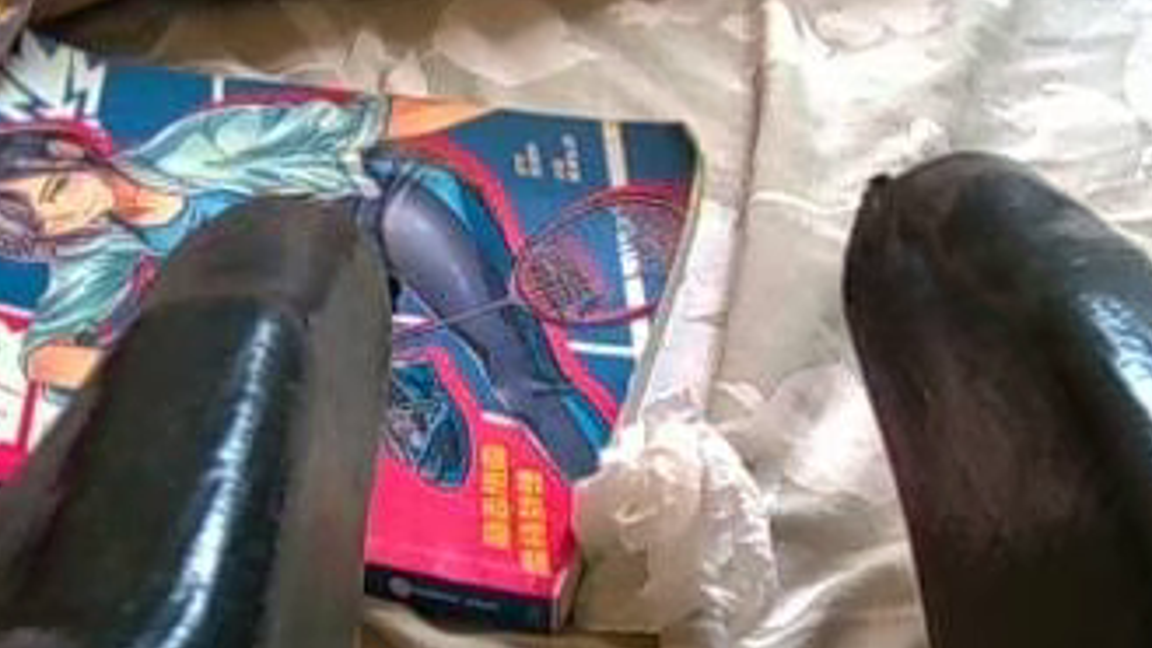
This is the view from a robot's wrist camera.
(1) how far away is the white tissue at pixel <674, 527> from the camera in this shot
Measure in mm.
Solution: 270 millimeters.
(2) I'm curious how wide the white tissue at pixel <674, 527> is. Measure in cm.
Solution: 3.7 centimeters.
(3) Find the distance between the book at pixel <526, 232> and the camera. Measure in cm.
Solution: 32.4 centimeters.
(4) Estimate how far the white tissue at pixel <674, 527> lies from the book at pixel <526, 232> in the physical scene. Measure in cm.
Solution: 9.0 centimeters.
